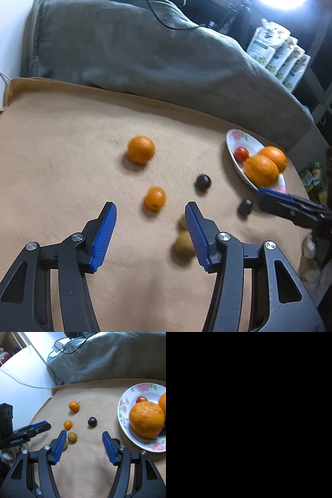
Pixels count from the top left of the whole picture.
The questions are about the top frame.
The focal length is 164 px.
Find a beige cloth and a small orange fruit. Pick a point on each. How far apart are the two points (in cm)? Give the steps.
Beige cloth: at (48, 173), depth ≈ 16.0 cm
Small orange fruit: at (155, 198), depth ≈ 17.1 cm
Offset across the image ≈ 12.4 cm
Depth offset = 17.1 − 16.0 = 1.1 cm
Distance = √(offset across the image² + depth offset²) = √(12.4² + 1.1²) = 12.4 cm
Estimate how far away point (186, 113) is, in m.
0.32
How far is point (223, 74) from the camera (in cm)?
25.7
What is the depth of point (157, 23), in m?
0.19
